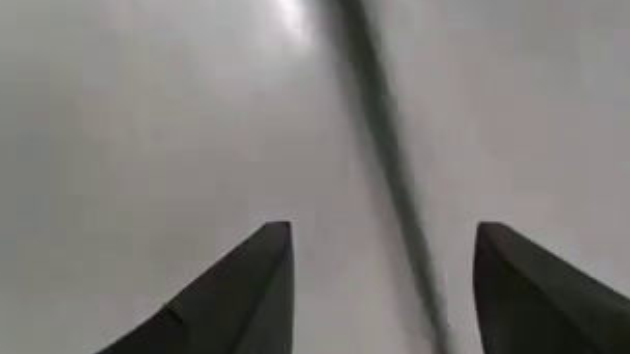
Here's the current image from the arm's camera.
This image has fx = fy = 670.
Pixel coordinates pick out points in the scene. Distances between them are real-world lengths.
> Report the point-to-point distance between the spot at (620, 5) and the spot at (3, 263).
161 millimeters
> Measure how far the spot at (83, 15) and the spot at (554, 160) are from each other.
119 millimeters
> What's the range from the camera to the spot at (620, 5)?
173 millimeters
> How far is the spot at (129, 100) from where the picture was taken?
136 millimeters
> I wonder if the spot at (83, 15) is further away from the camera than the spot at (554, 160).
No
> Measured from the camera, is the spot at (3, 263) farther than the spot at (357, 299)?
No
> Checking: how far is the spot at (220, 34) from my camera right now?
140 millimeters
